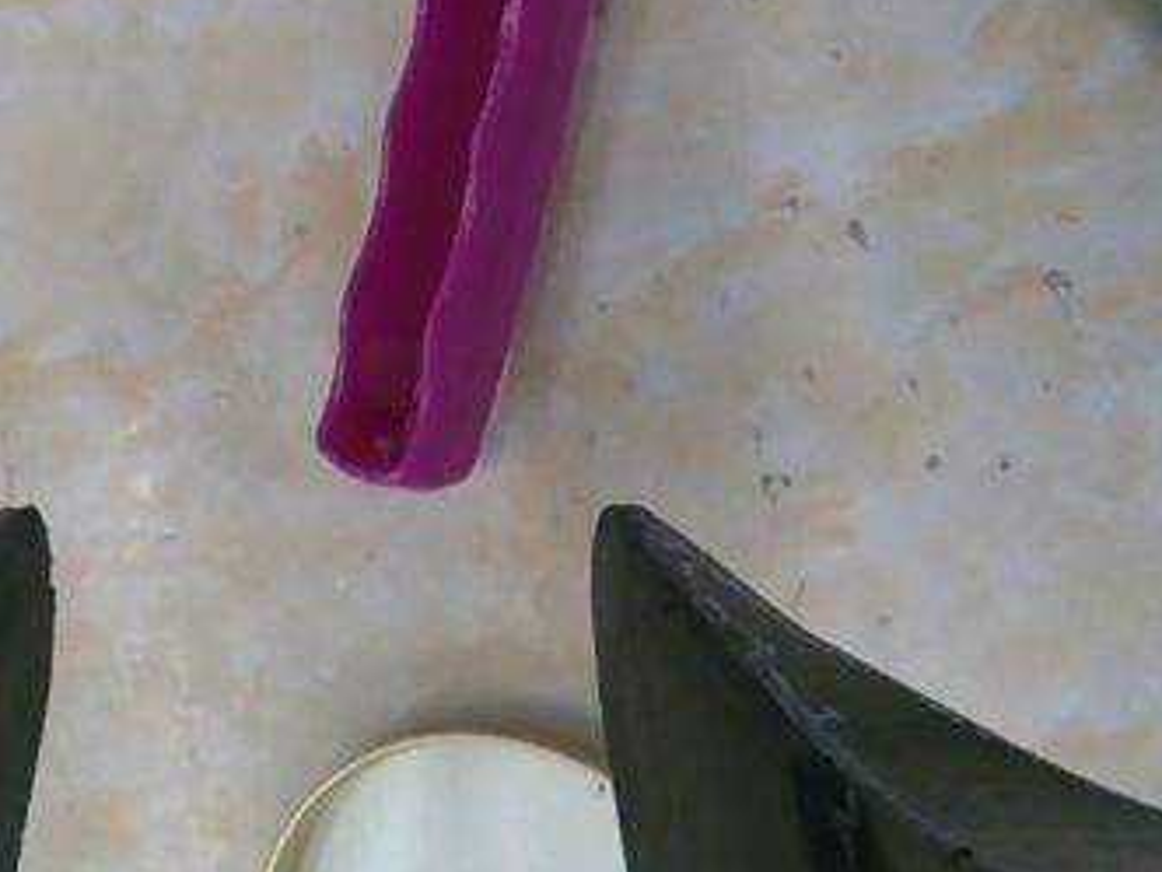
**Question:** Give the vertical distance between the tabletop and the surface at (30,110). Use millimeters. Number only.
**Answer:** 0

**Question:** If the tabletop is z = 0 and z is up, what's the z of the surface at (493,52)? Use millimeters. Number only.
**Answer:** 22

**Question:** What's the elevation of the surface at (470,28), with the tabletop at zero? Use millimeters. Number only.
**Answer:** 22

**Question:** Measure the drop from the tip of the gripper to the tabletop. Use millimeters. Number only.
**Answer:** 110

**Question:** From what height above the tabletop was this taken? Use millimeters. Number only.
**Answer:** 246

